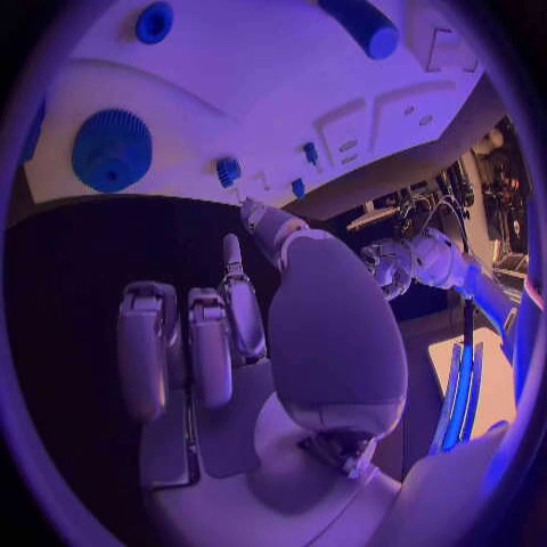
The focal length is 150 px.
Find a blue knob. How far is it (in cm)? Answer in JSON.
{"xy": [228, 171], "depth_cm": 13.6}
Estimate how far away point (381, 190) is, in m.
0.431
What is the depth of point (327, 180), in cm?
27.6
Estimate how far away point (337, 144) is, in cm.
15.3
